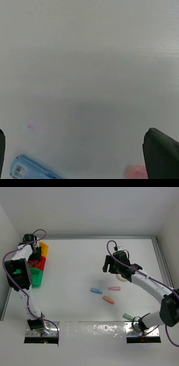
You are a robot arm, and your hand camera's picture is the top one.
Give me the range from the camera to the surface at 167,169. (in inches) 4.4 in
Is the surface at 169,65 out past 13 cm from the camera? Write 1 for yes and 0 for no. 1
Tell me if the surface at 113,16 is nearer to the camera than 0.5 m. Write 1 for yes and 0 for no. 1
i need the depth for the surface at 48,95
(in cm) 30.9 cm
